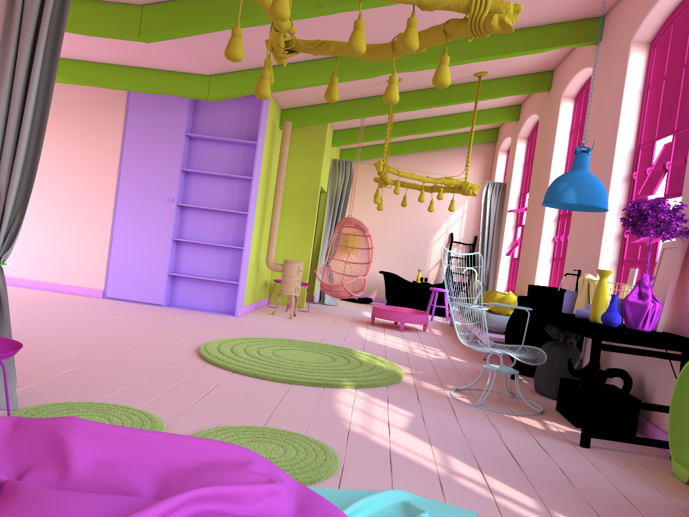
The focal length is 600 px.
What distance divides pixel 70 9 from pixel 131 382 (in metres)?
3.30

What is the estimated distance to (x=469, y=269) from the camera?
1285 centimetres

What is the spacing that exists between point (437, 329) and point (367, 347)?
117 inches

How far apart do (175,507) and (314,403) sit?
2.77 meters

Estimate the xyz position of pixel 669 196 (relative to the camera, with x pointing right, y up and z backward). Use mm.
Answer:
(2791, 594, -5131)

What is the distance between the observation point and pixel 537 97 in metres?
9.67

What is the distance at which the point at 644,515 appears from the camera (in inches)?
115

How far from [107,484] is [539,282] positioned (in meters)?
7.48

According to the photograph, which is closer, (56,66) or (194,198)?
(56,66)

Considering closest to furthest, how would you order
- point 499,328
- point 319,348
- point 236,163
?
point 319,348 < point 499,328 < point 236,163

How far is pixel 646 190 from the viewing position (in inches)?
214

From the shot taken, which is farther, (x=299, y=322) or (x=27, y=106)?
(x=299, y=322)

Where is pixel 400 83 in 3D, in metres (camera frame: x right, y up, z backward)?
(0.80, 2.59, -8.49)

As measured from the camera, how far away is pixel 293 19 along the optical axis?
5.13 meters

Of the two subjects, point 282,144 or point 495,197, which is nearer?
point 282,144

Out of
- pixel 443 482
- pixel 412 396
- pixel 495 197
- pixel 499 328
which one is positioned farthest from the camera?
pixel 495 197

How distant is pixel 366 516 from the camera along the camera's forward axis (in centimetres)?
250

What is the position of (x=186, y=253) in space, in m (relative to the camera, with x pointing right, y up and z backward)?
(-2.17, 0.16, -8.22)

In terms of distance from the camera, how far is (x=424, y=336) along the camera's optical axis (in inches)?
336

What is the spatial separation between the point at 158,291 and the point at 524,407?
5103mm

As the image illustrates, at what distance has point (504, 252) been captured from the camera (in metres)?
10.9

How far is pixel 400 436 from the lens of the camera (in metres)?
3.69

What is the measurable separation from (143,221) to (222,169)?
4.14ft
